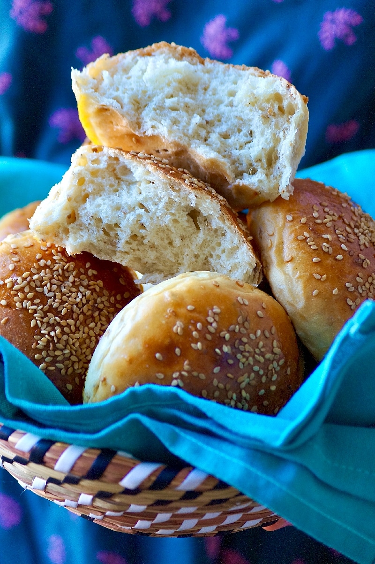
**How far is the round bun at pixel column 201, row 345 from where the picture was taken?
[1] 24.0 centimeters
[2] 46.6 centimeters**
1

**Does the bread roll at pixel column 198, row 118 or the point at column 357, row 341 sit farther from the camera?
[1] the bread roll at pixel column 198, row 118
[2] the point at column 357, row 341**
1

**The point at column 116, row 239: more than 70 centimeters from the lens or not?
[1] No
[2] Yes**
1

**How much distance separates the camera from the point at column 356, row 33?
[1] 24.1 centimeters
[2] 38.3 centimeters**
2

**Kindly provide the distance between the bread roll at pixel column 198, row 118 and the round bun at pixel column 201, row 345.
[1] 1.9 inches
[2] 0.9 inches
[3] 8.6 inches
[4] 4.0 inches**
4

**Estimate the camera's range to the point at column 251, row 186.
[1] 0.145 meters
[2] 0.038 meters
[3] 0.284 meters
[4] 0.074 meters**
3

